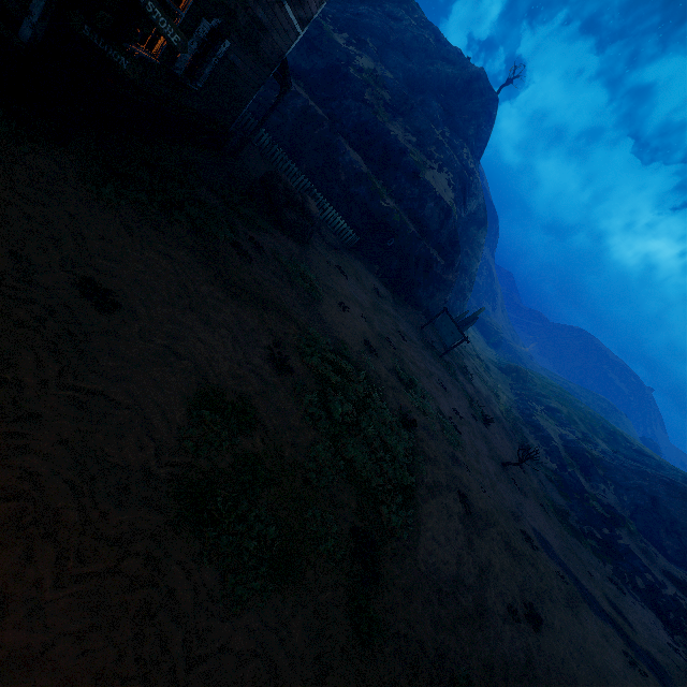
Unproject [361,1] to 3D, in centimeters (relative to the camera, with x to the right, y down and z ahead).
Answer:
(192, -3708, 3725)

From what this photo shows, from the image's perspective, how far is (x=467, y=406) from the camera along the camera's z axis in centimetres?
1970

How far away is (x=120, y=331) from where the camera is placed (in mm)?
4938

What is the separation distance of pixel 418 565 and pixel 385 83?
37.2 meters

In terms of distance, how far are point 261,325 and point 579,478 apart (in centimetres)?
2905

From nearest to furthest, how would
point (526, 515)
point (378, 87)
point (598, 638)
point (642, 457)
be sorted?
point (598, 638) < point (526, 515) < point (378, 87) < point (642, 457)

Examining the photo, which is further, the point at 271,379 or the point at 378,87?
the point at 378,87

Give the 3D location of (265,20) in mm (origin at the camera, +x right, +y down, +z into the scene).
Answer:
(-2202, -9127, 9719)

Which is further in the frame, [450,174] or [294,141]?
[450,174]

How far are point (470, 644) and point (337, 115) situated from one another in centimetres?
3028

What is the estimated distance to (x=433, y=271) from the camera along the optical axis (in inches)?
1048

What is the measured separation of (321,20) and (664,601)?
4630cm

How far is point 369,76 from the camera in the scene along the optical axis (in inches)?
1177

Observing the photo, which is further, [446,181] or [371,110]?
[446,181]

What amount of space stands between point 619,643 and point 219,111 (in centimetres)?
2221

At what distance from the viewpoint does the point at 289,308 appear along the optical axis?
9570mm

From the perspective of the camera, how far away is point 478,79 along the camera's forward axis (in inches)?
1640

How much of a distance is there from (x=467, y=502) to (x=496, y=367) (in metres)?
44.1

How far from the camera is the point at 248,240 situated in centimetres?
1029

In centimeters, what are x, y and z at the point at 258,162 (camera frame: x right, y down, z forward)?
(-440, -932, 1770)

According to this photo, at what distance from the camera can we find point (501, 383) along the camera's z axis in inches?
1716

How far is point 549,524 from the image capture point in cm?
1652

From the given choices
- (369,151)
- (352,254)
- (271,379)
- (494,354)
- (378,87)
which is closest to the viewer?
(271,379)
